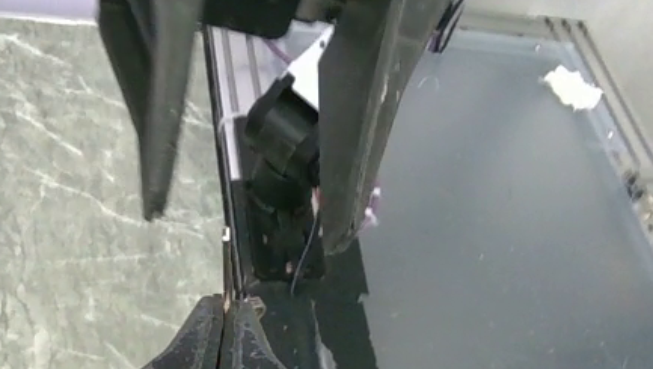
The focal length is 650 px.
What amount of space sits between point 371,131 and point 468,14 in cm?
86.3

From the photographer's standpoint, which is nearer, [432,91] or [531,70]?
[432,91]

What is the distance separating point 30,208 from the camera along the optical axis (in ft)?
1.910

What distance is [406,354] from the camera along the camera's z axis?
0.613 metres

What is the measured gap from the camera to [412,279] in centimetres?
66.6

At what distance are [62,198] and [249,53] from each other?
0.300 metres

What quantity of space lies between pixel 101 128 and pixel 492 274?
0.438 meters

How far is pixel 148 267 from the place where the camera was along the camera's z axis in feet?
1.922

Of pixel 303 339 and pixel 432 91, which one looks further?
pixel 432 91

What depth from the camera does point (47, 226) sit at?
57.7 centimetres

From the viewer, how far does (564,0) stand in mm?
1066

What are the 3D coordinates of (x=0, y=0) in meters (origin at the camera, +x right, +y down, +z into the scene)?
(-0.382, -0.216, 0.742)

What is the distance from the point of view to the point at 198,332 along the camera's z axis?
114mm

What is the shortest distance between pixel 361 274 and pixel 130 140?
27.3 cm

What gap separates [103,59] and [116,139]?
4.56 inches

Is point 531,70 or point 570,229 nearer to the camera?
point 570,229

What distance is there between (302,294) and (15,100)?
0.355 metres

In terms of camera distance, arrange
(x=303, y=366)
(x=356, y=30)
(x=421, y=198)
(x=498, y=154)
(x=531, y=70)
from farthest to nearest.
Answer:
(x=531, y=70)
(x=498, y=154)
(x=421, y=198)
(x=303, y=366)
(x=356, y=30)

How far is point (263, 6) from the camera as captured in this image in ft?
0.670

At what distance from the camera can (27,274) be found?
0.544 metres

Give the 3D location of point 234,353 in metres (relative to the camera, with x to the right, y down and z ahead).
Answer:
(-0.015, 0.027, 0.103)

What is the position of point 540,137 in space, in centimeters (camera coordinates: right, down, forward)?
(26.7, -5.7, 86.3)

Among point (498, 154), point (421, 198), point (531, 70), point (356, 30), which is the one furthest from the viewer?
point (531, 70)
